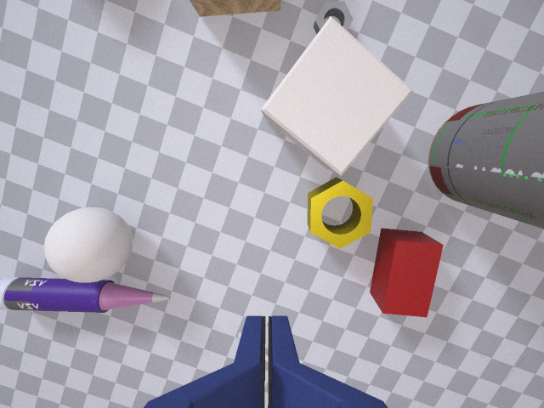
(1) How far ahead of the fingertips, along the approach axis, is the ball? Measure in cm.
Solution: 3.6 centimetres
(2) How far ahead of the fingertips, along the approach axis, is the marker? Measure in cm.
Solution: 5.6 centimetres
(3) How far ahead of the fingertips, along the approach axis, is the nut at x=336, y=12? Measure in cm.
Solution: 6.4 centimetres
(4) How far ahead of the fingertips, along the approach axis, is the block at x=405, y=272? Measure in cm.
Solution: 4.5 centimetres
